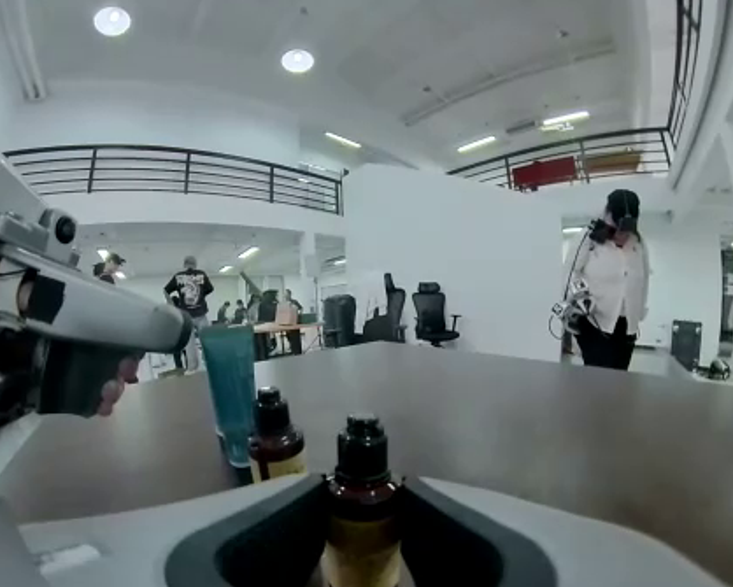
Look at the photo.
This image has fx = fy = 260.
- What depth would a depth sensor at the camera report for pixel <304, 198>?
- 16.6 feet
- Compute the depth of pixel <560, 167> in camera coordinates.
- 13.1 feet
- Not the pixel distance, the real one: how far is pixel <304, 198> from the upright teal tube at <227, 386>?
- 17.6 feet
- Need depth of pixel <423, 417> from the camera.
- 0.8 feet
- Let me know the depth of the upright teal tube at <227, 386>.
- 0.5 feet
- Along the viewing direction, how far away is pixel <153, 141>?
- 11.6 feet
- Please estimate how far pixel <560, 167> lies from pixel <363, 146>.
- 14.5 feet
